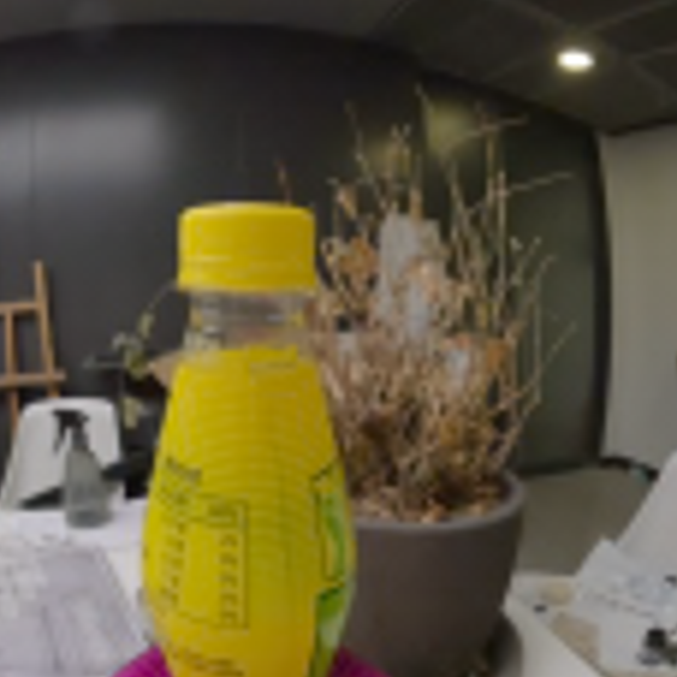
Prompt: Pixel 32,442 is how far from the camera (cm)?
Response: approximately 150.9 centimetres

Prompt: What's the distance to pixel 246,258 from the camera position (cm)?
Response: approximately 8.9 centimetres

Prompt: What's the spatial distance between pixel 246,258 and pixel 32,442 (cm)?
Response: approximately 177.3 centimetres

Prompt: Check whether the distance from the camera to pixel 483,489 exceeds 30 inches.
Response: no

